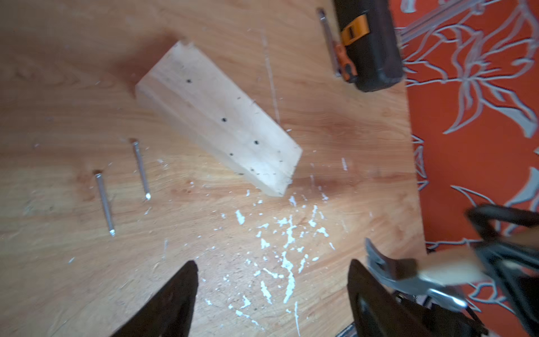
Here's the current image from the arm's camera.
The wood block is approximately 0.084 m in width.
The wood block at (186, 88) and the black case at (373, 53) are 0.404 m apart.
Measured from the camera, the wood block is 0.205 m away.
